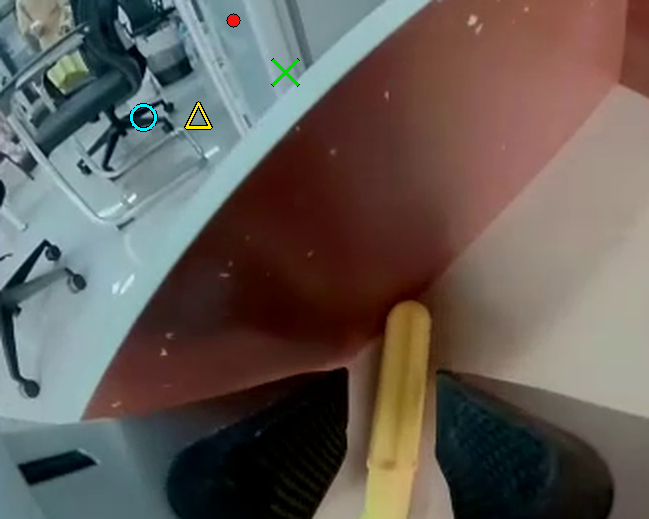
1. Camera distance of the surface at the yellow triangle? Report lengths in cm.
155.7 centimeters
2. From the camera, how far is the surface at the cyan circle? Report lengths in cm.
143.0 centimeters
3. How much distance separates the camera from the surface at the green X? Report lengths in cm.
33.3 centimeters
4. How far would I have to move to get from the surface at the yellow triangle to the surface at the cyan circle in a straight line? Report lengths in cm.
30.1 centimeters
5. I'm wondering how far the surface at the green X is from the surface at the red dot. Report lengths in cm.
11.6 centimeters
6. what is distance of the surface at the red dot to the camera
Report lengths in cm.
33.2 centimeters
